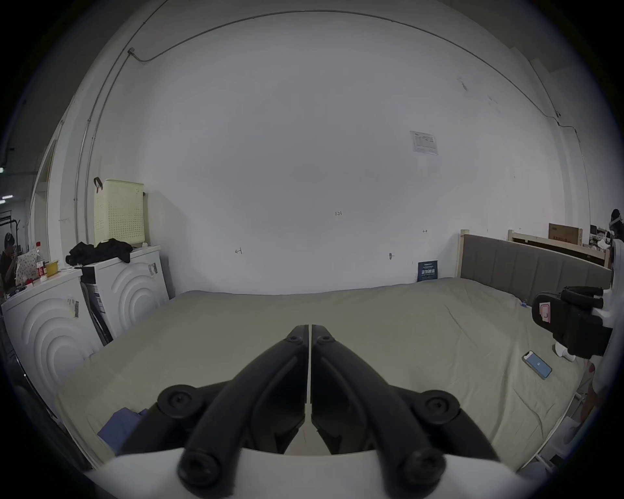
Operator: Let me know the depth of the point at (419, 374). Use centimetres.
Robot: About 38.8 cm.
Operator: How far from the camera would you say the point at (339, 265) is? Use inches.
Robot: I'd estimate 44.8 in.
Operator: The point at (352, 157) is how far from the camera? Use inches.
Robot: The camera is 40.5 in from the point at (352, 157).
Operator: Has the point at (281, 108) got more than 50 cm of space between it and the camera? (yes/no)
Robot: Yes.
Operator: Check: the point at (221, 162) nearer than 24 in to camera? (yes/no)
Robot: No.
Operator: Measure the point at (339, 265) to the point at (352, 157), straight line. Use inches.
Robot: Roughly 27.0 in in a straight line.
